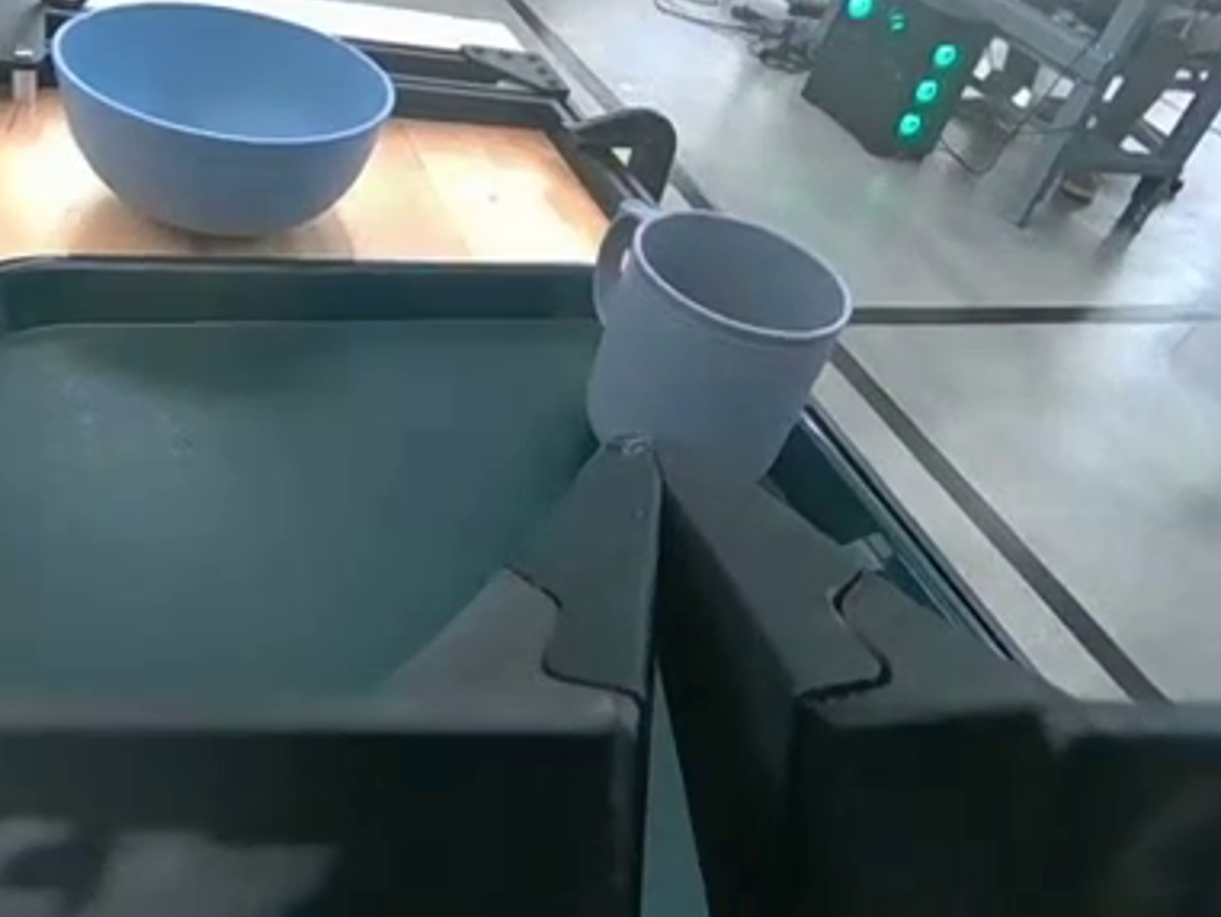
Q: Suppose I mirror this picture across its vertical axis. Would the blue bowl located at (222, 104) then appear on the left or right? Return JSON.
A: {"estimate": "right"}
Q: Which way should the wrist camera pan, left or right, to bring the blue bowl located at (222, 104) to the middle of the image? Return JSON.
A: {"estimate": "left"}
